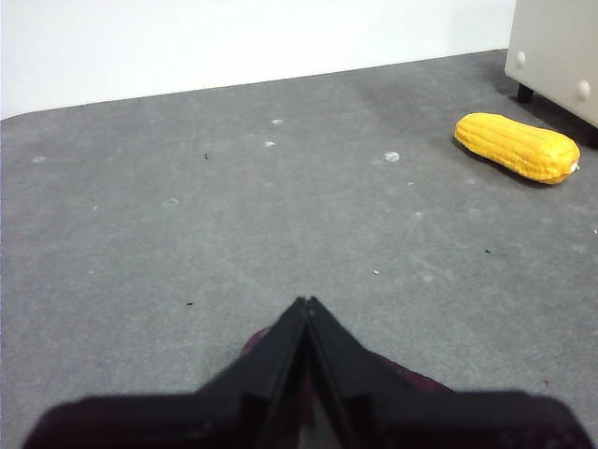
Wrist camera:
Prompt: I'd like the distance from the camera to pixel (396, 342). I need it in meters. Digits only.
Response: 0.255

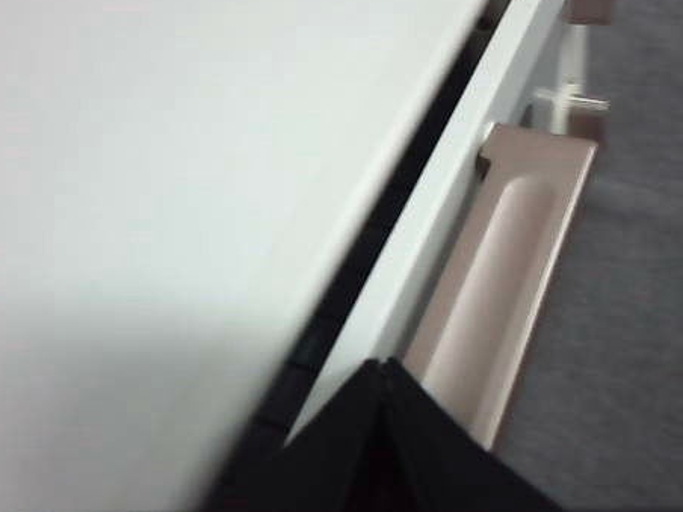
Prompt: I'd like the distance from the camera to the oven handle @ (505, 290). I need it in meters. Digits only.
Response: 0.141

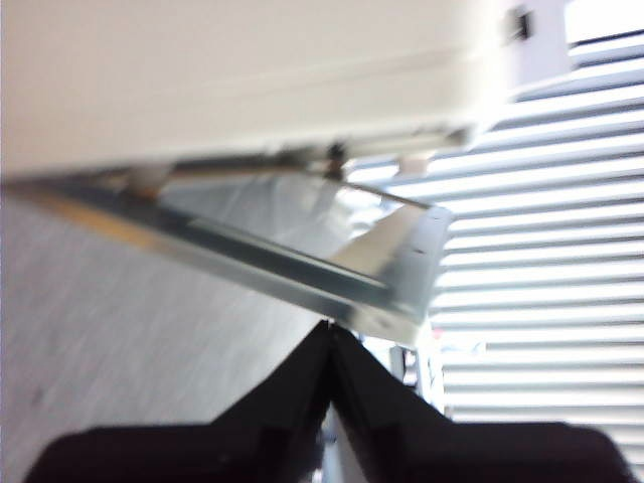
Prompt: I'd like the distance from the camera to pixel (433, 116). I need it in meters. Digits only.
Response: 0.102

